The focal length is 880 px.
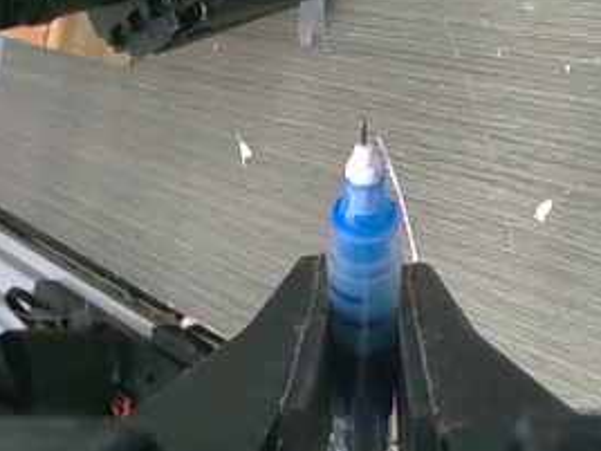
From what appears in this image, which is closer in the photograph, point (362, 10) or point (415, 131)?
point (415, 131)

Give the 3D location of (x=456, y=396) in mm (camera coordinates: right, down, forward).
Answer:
(15, 17, 87)

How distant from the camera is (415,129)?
393mm

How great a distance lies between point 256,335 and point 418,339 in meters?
0.02

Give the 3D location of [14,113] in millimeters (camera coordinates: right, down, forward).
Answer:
(-215, -86, 684)

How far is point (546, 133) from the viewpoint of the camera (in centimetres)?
34.4

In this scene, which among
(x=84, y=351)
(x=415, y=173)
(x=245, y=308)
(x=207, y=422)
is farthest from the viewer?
(x=84, y=351)

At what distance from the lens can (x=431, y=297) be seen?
121 mm

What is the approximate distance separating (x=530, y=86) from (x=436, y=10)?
0.06 m

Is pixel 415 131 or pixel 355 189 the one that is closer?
pixel 355 189

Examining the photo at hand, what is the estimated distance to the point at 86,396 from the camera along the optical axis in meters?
0.51

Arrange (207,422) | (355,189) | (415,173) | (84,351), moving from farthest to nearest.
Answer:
1. (84,351)
2. (415,173)
3. (355,189)
4. (207,422)

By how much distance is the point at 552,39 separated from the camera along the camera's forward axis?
34.4 centimetres

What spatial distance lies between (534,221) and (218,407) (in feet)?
0.92

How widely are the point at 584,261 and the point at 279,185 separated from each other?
17.9 centimetres

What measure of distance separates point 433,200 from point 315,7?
0.13 m

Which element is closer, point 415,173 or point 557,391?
point 557,391

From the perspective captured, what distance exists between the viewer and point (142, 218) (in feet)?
1.80

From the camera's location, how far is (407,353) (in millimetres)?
106

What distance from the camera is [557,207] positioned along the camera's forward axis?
0.34 meters

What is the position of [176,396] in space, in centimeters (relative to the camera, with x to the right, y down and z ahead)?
(-1.2, 1.7, 9.0)

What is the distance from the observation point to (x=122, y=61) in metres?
0.57

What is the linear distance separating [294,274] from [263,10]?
0.29 metres
